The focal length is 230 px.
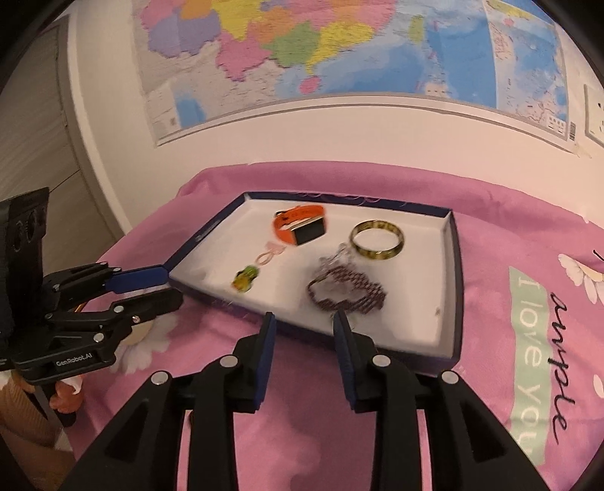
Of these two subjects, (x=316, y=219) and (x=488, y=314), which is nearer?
(x=488, y=314)

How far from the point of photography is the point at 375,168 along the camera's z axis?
0.319 m

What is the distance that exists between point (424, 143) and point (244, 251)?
0.293 metres

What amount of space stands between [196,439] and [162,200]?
34.25 inches

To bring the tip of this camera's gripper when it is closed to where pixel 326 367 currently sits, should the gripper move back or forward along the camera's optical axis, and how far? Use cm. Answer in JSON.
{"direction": "forward", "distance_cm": 2.9}

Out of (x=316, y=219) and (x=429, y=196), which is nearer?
(x=316, y=219)

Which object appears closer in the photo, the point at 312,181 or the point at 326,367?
the point at 326,367

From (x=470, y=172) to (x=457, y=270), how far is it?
19.6 centimetres

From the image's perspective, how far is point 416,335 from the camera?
162mm

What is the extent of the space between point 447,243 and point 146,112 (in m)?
0.784

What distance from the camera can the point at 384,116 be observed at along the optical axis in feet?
0.892

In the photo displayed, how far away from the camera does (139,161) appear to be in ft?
2.072

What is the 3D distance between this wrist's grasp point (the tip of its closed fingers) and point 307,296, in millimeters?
83

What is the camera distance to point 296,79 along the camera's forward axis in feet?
0.929

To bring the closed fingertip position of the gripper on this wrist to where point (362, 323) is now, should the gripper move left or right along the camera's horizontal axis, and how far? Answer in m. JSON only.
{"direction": "right", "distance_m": 0.047}

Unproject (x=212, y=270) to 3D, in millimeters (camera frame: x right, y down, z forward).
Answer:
(-108, 11, 262)

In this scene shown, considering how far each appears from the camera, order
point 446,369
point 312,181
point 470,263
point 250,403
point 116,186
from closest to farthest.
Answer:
point 250,403 < point 446,369 < point 470,263 < point 312,181 < point 116,186

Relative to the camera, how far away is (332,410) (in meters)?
0.133

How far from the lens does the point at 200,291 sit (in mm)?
198

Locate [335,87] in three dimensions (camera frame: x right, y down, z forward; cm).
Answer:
(4.8, -25.7, 27.1)

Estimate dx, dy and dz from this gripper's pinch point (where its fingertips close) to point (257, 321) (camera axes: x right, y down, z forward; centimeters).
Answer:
(-3.9, 1.3, 5.6)

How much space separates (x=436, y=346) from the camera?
0.150 m

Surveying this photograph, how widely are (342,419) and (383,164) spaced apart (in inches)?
13.05

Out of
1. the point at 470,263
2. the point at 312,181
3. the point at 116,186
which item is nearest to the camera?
the point at 470,263

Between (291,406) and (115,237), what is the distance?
1414 mm

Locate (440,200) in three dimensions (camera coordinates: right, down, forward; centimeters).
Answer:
(20.0, -8.9, 28.6)

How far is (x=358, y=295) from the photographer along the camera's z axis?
194mm
